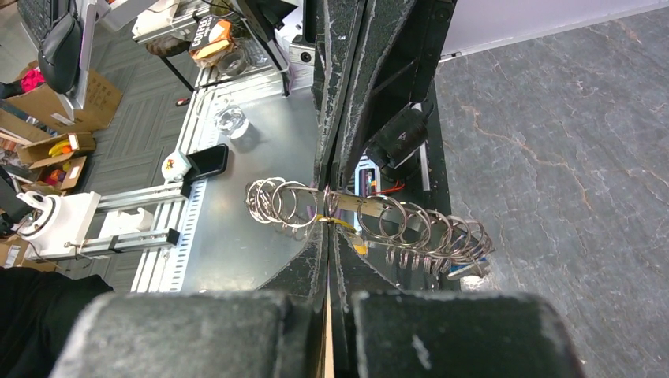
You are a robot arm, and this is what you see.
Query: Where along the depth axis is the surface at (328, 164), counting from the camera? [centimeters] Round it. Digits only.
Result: 12
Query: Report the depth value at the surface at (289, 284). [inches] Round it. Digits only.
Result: 3
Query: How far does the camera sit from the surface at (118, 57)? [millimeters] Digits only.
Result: 3073
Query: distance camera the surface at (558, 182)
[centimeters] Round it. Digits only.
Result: 50
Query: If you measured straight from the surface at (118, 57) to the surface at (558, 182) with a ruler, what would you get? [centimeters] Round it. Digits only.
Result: 365
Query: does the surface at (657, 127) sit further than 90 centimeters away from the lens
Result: No
